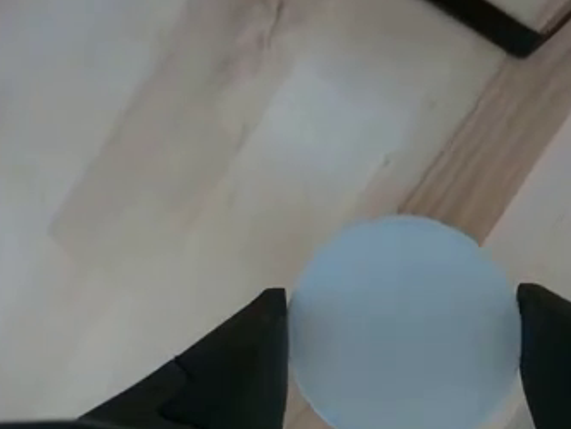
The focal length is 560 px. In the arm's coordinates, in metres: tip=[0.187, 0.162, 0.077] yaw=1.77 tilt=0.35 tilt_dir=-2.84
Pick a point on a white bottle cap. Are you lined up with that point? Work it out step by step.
White bottle cap: at (403, 354)
Where the gripper would land: (398, 315)
Offset right in the image ≈ 0.000 m
Offset up in the image ≈ -0.005 m
Image right, in the arm's axes = (cos(yaw), sin(yaw)) = (cos(1.77), sin(1.77)) = (-0.198, 0.980)
Image up, in the arm's axes = (-sin(yaw), cos(yaw)) = (-0.980, -0.198)
Move = offset right · image right + offset up · image up = 0.000 · (-0.198, 0.980) + (-0.005) · (-0.980, -0.198) = (0.005, 0.001) m
New position = tip + move = (0.187, 0.162) + (0.005, 0.001) = (0.192, 0.163) m
Distance to move = √(0.005² + 0.001²) = 0.005 m
Lined up (within 0.02 m)? 0.005 < 0.02, so yes
